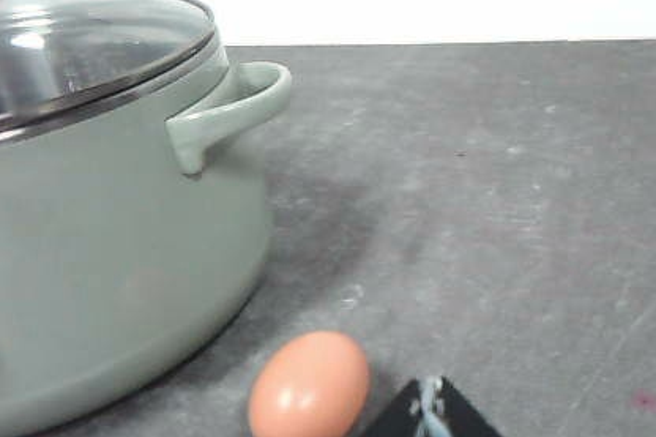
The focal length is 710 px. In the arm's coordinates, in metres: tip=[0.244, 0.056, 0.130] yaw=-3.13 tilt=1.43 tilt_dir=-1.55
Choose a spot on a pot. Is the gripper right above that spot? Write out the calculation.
Pot: at (71, 280)
Going straight down, the gripper lands: below the image
Error right in the image ≈ -0.136 m
Error up in the image ≈ 0.125 m
Image right, in the arm's axes = (cos(yaw), sin(yaw)) = (cos(-3.13), sin(-3.13)) = (-1.000, -0.012)
Image up, in the arm's axes = (-sin(yaw), cos(yaw)) = (0.012, -1.000)
Move = error right × image right + error up × image up = -0.136 × (-1.000, -0.012) + 0.125 × (0.012, -1.000) = (0.138, -0.123) m
Target = tip + move = (0.244, 0.056) + (0.138, -0.123) = (0.382, -0.067) m
Distance to move = √(0.138² + (-0.123)²) = 0.185 m
Lined up (within 0.02 m)? 0.185 ≥ 0.02, so no
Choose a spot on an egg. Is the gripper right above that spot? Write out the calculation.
Egg: at (309, 392)
Going straight down, the gripper lands: below the image
Error right in the image ≈ -0.050 m
Error up in the image ≈ 0.111 m
Image right, in the arm's axes = (cos(yaw), sin(yaw)) = (cos(-3.13), sin(-3.13)) = (-1.000, -0.012)
Image up, in the arm's axes = (-sin(yaw), cos(yaw)) = (0.012, -1.000)
Move = error right × image right + error up × image up = -0.050 × (-1.000, -0.012) + 0.111 × (0.012, -1.000) = (0.051, -0.110) m
Target = tip + move = (0.244, 0.056) + (0.051, -0.110) = (0.295, -0.054) m
Distance to move = √(0.051² + (-0.110)²) = 0.121 m
Lined up (within 0.02 m)? 0.121 ≥ 0.02, so no
